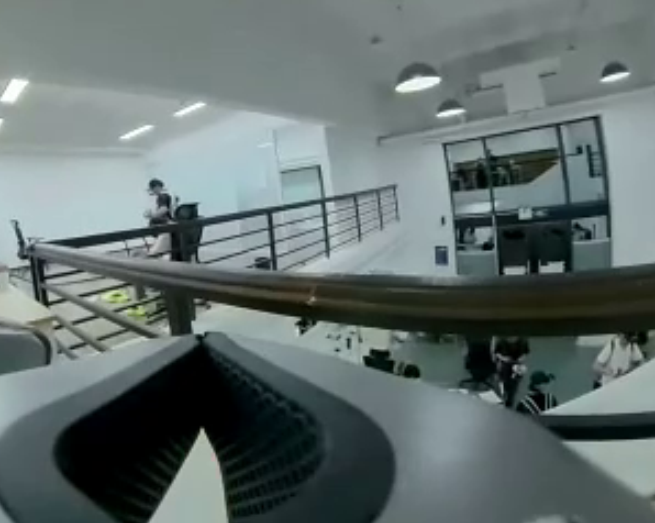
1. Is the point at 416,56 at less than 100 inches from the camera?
no
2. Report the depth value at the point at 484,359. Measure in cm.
approximately 644.9 centimetres
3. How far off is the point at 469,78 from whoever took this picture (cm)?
approximately 574.6 centimetres
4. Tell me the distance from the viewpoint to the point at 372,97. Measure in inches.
approximately 239.7 inches
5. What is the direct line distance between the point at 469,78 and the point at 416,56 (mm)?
approximately 1260 millimetres
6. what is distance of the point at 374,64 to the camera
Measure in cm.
approximately 522.6 centimetres
